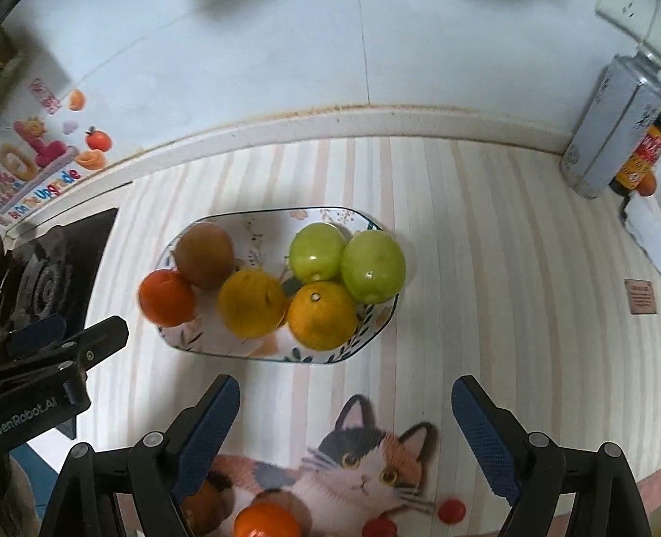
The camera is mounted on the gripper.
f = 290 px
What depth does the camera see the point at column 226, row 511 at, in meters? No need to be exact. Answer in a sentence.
In this image, the depth of the point at column 226, row 511 is roughly 0.22 m.
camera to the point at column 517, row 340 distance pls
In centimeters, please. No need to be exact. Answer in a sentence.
Seen from the camera, the point at column 517, row 340 lies at a depth of 25 cm.
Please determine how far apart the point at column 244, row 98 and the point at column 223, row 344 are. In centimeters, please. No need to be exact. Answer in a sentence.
The point at column 244, row 98 and the point at column 223, row 344 are 31 cm apart.
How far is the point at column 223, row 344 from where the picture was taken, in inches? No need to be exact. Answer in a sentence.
The distance between the lens and the point at column 223, row 344 is 11 in.
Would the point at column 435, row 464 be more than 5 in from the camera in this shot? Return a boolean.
true
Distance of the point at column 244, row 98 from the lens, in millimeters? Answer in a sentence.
Looking through the camera, the point at column 244, row 98 is about 338 mm away.
